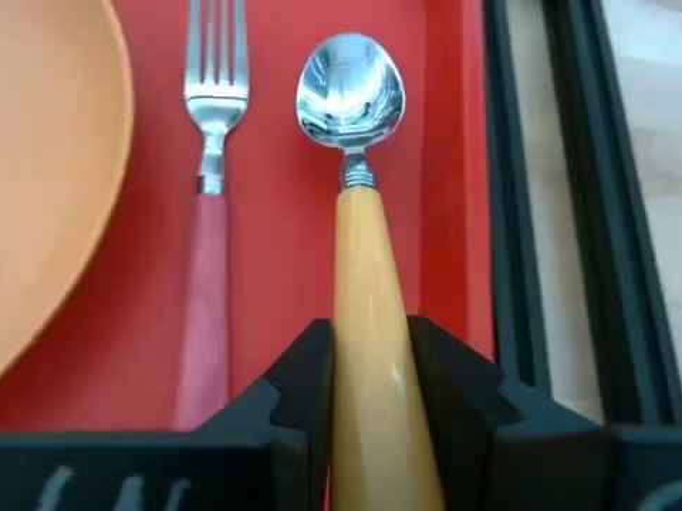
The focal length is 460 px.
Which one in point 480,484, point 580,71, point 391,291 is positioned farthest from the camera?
point 580,71

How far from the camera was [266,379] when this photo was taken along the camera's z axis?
0.236 feet

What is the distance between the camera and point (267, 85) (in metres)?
0.205

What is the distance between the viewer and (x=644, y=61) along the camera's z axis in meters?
0.245

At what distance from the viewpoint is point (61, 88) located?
16.4cm

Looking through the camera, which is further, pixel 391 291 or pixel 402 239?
pixel 402 239

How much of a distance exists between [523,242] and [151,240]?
146 mm

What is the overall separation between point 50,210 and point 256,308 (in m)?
0.080

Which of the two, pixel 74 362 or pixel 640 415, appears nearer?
pixel 74 362

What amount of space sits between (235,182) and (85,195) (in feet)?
0.187

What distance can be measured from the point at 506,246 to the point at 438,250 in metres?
0.031

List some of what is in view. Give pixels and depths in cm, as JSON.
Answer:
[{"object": "black frame rail", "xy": [578, 185], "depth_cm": 21.3}, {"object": "fork", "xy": [209, 213], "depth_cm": 17.2}]

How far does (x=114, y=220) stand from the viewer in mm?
171

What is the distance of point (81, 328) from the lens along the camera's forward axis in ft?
0.513

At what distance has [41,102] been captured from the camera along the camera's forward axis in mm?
165

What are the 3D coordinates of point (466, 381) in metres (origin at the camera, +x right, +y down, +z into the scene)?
(0.020, 0.020, 0.073)

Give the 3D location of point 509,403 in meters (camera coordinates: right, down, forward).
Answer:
(0.023, 0.021, 0.065)

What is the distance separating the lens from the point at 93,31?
0.163m
